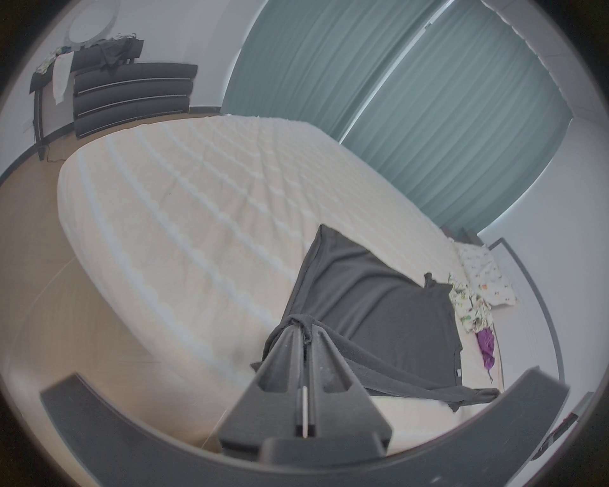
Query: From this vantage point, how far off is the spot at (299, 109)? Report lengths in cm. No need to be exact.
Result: Close to 136 centimetres.
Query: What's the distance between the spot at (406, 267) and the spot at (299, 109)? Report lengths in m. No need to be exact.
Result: Around 1.72 metres, point to point.
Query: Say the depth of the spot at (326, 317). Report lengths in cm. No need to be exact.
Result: I'd say 22 centimetres.
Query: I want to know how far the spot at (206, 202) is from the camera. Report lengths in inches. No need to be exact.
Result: I'd say 10 inches.
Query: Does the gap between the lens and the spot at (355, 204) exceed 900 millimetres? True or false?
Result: False.
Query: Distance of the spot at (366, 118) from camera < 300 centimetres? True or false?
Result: True.
